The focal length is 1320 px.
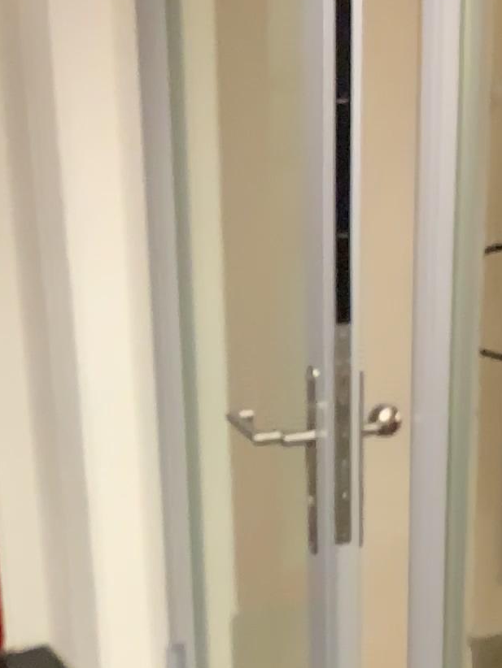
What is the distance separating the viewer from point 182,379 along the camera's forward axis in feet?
9.32

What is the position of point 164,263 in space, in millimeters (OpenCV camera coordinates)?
(-176, -141, 2697)

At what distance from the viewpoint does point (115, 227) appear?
276 centimetres

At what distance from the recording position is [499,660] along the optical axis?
3977 mm

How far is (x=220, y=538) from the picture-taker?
9.73ft

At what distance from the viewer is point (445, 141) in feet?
5.74

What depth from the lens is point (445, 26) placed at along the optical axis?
68.0 inches

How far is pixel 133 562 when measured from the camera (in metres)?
2.96

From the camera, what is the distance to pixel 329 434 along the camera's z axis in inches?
74.8

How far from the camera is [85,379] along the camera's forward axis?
2.92 meters

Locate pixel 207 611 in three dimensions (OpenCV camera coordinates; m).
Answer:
(-0.10, 0.64, 3.00)
